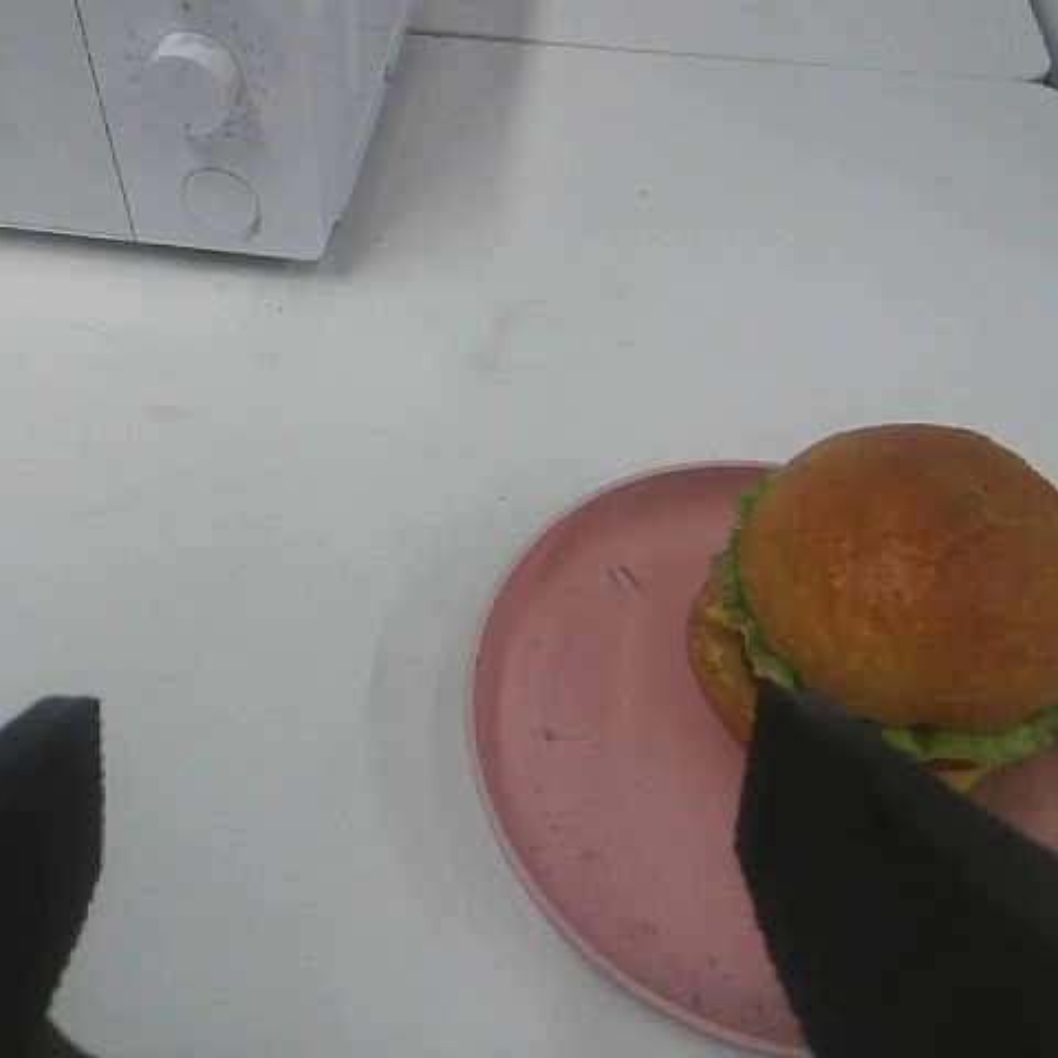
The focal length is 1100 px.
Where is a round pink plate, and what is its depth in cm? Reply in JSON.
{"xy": [607, 761], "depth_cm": 36.8}
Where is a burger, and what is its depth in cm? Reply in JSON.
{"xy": [904, 574], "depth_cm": 29.2}
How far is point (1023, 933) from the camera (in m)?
0.073
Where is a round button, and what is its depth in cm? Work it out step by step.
Location: (219, 199)
Endpoints: (186, 183), (259, 220)
Span in pixels = √((259 - 186)² + (220 - 183)²) = 82 px
Actual span ≈ 3.5 cm
Distance = focal length × actual span / span in pixels = 1100 × 3.5 / 82 = 47.0 cm
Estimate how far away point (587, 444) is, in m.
0.466
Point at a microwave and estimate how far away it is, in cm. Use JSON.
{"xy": [166, 122], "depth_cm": 45.1}
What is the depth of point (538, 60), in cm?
66.7
